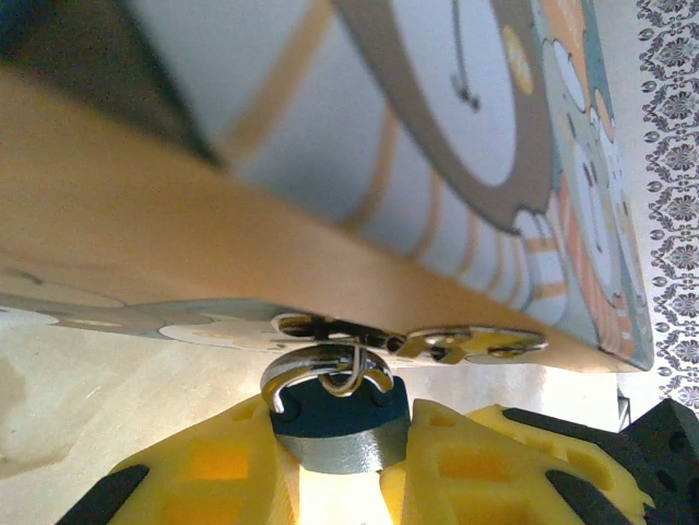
| fingertips to the padlock located at column 333, row 413 (mm) | 18 |
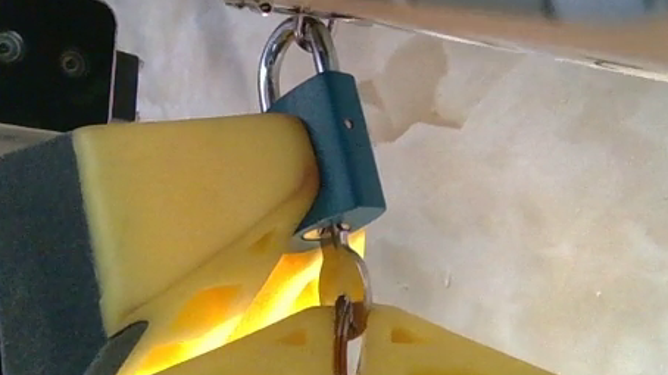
| fingertips to the small blue padlock (mm) | 31 |
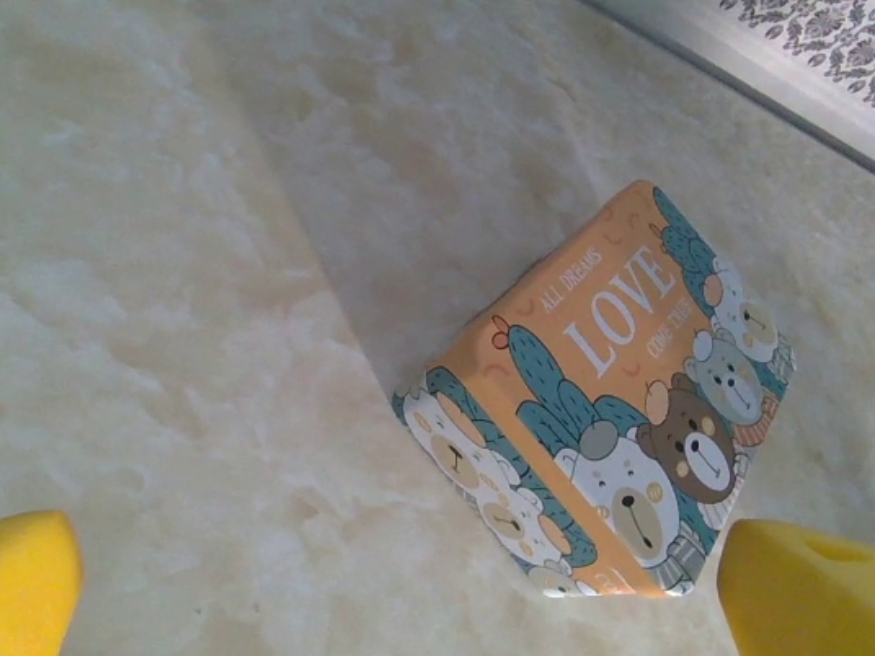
| fingertips to the orange box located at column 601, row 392 (mm) | 186 |
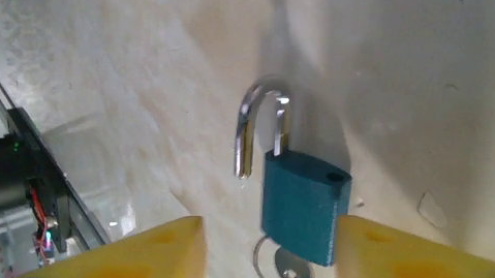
| fingertips to the padlock located at column 305, row 205 (mm) | 15 |
